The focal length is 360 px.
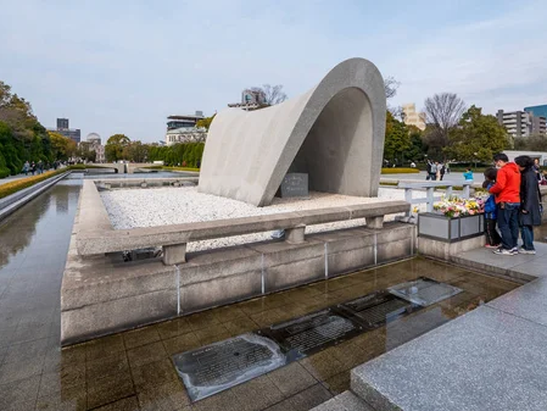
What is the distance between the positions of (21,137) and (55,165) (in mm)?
28664

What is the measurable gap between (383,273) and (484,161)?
160 feet

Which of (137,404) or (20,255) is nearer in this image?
(137,404)

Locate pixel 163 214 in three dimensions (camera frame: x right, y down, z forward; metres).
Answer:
(-3.09, 0.24, 10.12)

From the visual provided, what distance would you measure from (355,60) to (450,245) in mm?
6576

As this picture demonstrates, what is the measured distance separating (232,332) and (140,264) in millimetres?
1442

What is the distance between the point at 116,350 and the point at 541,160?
58.6 metres

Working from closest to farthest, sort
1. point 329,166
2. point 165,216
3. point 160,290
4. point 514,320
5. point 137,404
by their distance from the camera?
point 137,404 < point 514,320 < point 160,290 < point 165,216 < point 329,166

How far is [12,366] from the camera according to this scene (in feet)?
10.6

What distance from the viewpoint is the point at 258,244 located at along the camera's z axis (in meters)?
5.31

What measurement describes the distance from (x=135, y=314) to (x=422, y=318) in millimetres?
3173

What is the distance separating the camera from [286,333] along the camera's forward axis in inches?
146

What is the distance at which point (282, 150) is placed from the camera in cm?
1025

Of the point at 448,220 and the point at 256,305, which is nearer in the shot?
the point at 256,305

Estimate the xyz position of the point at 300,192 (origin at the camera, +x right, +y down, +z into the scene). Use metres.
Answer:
(1.03, -0.51, 13.69)

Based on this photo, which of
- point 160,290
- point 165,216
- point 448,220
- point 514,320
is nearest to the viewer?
point 514,320

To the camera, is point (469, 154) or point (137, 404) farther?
point (469, 154)

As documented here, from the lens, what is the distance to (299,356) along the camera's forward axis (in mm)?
3259

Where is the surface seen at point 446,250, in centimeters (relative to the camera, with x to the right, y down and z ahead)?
(300, 78, 618)

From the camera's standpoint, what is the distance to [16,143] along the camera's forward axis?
1569 inches

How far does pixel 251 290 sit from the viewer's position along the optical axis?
4728 millimetres

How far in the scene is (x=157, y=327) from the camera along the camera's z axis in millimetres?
3952

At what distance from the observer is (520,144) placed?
222 feet
